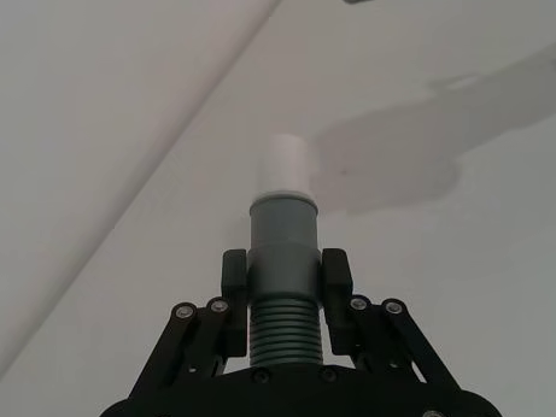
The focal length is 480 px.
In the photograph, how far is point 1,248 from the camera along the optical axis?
0.324 meters

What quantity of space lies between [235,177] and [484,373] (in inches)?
8.62

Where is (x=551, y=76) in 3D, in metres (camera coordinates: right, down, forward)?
(0.219, -0.106, 0.381)

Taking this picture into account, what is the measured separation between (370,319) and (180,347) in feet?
0.179

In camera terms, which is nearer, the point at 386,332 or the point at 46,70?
the point at 386,332

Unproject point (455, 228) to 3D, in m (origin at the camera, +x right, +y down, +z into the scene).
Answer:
(0.116, 0.013, 0.312)

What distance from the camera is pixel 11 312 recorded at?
327 millimetres

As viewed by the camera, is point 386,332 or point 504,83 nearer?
point 386,332

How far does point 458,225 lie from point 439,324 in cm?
7.5

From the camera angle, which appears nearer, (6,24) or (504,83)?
(6,24)

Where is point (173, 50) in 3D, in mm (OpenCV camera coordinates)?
(-97, -147, 436)

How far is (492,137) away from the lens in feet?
1.171

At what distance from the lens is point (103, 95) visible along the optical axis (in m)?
0.378

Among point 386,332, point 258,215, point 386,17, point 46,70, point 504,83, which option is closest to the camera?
point 386,332

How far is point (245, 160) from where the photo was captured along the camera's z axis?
15.23 inches

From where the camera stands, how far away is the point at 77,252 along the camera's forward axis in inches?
13.95

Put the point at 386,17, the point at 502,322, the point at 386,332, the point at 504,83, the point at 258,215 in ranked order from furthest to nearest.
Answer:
the point at 386,17 > the point at 504,83 > the point at 502,322 > the point at 258,215 > the point at 386,332

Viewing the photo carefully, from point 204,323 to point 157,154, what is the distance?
0.308 metres

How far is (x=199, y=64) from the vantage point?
0.471m

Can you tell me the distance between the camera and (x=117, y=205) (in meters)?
0.382

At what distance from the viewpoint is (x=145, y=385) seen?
0.376ft

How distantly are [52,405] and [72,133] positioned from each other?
19.6cm

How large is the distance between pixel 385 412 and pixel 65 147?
12.96 inches
